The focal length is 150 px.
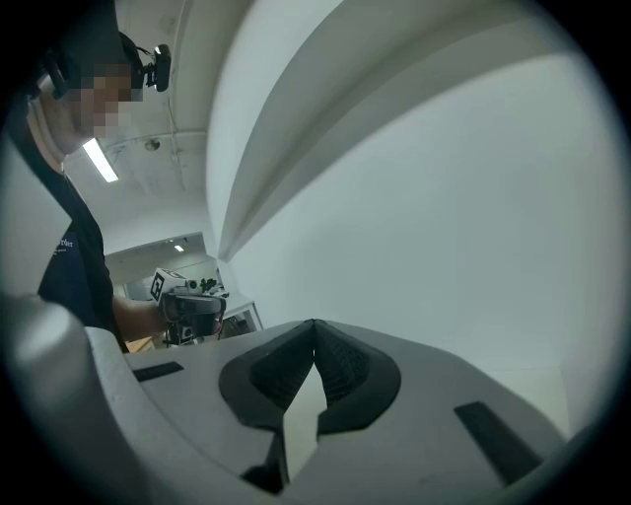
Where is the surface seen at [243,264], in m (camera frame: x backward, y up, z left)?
(-1.700, -0.174, 0.884)

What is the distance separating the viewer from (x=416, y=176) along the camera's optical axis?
0.836ft

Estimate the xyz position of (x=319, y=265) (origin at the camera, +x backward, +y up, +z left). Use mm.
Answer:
(-568, -59, -16)

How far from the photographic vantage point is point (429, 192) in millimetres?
245

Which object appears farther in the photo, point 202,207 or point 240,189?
point 202,207

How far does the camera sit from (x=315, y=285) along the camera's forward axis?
625 millimetres

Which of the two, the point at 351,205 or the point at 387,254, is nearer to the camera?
the point at 387,254

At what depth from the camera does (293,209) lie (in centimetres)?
62.2

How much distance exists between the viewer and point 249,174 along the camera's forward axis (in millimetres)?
596

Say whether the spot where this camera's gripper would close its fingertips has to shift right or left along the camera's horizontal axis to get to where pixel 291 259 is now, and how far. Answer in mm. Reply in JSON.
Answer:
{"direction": "left", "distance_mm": 115}

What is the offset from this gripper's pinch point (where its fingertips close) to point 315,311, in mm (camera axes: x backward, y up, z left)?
(-571, -235, -3)

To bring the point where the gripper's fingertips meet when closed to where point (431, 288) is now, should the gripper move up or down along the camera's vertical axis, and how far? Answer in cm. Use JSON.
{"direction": "down", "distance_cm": 3.1}

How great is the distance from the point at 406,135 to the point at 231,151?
70.6 centimetres

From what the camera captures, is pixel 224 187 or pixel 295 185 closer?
pixel 295 185

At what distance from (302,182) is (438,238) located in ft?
1.562

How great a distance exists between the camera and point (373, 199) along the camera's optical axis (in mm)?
346

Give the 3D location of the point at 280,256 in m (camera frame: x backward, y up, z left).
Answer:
(-0.820, -0.036, 0.198)

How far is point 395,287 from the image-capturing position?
0.347 metres

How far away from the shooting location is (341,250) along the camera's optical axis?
0.464 meters

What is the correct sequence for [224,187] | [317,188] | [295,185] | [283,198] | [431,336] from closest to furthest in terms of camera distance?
[431,336] < [317,188] < [295,185] < [283,198] < [224,187]

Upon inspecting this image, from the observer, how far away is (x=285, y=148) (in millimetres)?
513

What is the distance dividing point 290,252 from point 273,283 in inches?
15.94

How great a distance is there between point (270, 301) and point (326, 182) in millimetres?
1060

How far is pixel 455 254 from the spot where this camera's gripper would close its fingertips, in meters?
0.309

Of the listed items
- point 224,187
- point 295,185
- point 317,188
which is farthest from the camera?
point 224,187

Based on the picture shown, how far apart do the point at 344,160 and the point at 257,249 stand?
93.6cm

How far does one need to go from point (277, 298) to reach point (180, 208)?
3.443 metres
